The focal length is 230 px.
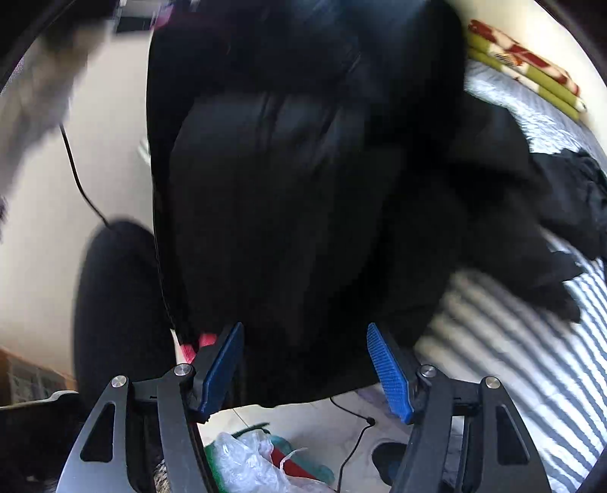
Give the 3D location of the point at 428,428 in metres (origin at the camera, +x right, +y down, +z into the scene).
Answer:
(0.034, 0.044, 0.044)

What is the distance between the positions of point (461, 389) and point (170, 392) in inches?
3.88

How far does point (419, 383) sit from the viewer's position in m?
0.066

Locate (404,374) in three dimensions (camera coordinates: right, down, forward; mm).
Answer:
(37, 39, 70)

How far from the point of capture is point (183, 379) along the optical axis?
65 millimetres

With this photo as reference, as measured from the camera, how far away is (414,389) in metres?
0.064

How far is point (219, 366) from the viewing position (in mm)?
81

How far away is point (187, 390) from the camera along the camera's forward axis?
64mm

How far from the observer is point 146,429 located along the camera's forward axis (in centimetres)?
5.5

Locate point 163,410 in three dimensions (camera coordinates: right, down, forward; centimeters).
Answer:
(-4.0, 4.3, 5.0)

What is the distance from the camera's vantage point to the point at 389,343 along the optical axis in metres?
0.091

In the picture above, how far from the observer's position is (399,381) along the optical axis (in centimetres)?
6.9

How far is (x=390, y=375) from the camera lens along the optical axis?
7.8 cm
